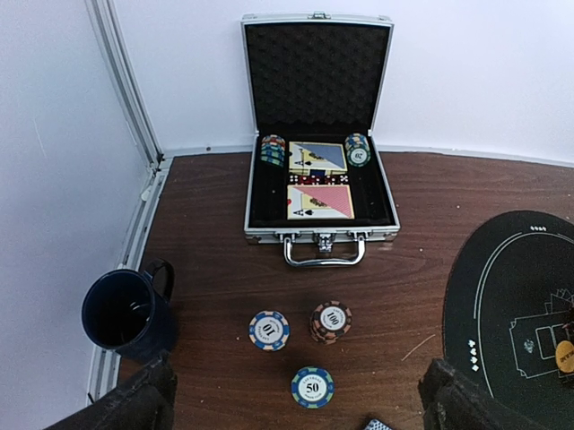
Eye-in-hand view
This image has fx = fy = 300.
Q: Along the tool's pointing axis, how far past the tip is the dark blue mug? I need it in centimeters.
A: 18.1
Q: What is the forward (approach-axis) distance from the jaw tips to the case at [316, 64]? I need it in centimeters.
A: 39.1
Q: From the gripper's perspective, how far above or below its aim is the case? I need it in centimeters.
A: up 13.3
